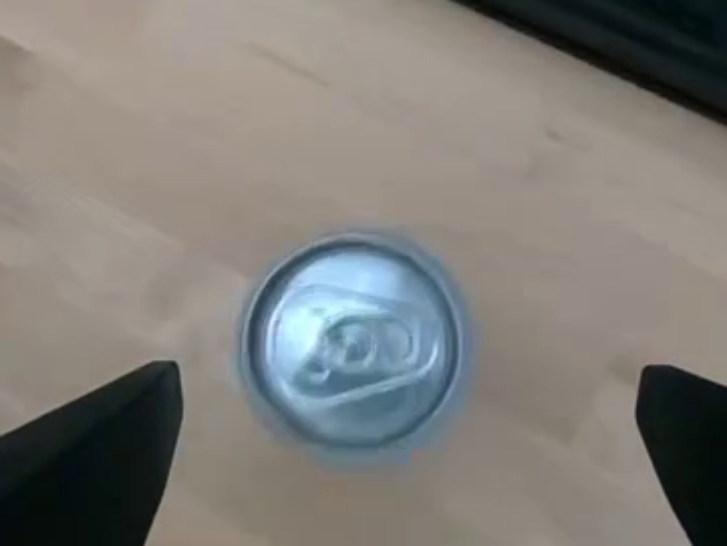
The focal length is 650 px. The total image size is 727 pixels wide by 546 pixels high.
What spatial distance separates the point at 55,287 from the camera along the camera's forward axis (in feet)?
0.953

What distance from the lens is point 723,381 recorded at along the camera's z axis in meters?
0.273

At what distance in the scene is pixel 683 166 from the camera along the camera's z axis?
286 mm

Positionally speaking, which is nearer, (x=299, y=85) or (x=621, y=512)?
(x=621, y=512)

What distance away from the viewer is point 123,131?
300 mm

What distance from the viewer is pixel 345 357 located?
160 millimetres

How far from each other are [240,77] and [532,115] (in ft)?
0.443

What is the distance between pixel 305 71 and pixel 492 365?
15.7 centimetres

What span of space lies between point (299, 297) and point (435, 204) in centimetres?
13.8

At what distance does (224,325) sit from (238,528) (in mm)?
86

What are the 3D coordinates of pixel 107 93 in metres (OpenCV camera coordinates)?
(-0.121, -0.085, 0.303)

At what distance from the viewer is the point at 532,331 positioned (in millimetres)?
279

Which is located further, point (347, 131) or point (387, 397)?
point (347, 131)

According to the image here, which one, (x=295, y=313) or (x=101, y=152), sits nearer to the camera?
(x=295, y=313)

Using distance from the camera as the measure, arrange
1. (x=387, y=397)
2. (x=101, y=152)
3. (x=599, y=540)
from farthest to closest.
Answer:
1. (x=101, y=152)
2. (x=599, y=540)
3. (x=387, y=397)

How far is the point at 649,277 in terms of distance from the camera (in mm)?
280

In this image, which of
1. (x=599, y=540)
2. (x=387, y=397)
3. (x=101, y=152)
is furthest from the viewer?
(x=101, y=152)

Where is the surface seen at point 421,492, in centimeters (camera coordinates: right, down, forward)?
(2.4, 9.1, 27.1)

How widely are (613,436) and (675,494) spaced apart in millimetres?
188

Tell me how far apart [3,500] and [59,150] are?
0.902 ft

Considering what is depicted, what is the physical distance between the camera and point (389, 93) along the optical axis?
297 mm

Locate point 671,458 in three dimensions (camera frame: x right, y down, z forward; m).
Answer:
(0.045, 0.027, 0.097)

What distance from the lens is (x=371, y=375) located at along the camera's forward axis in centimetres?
15.9
